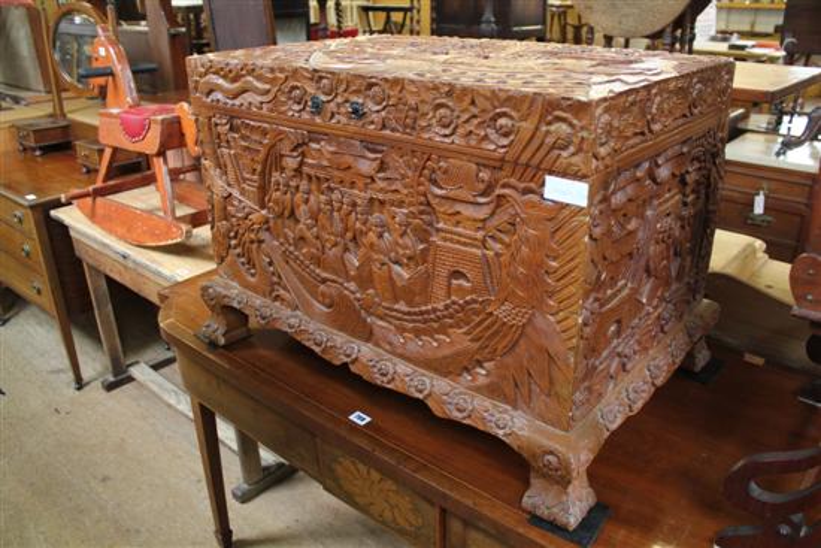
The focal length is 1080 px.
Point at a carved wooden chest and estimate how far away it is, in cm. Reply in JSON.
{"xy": [470, 224], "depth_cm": 167.8}
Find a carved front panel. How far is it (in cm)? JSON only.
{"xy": [406, 253], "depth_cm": 178.3}
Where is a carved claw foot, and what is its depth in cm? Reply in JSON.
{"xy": [559, 499], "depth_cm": 168.1}
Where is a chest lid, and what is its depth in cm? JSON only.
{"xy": [466, 94], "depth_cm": 159.4}
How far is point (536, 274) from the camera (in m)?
1.614
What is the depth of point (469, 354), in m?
1.765
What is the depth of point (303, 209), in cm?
194.2
